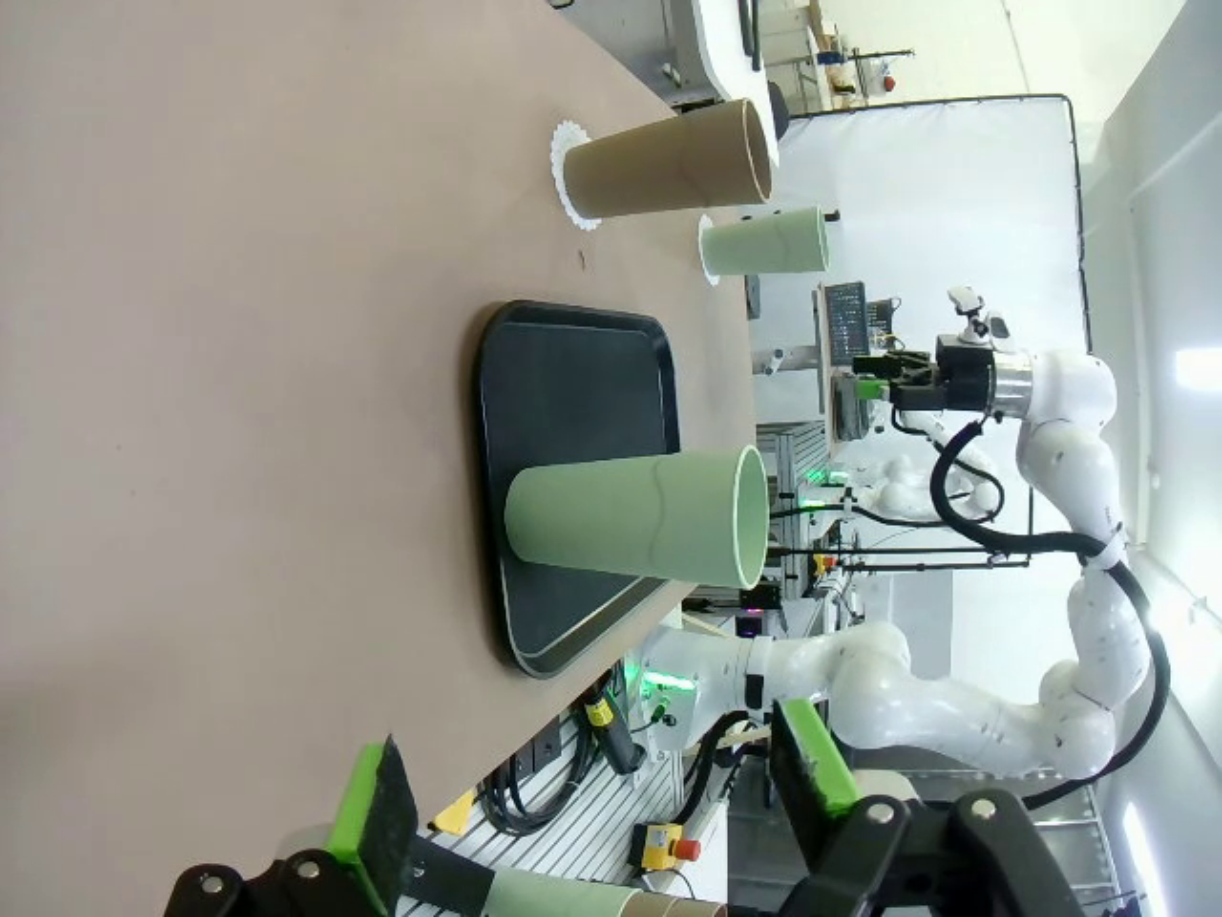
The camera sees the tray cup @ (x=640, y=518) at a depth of 40.3 cm.
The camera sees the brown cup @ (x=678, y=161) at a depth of 48.8 cm.
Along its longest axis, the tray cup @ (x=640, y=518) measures 17.4 cm.
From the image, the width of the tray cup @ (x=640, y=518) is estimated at 7.2 cm.
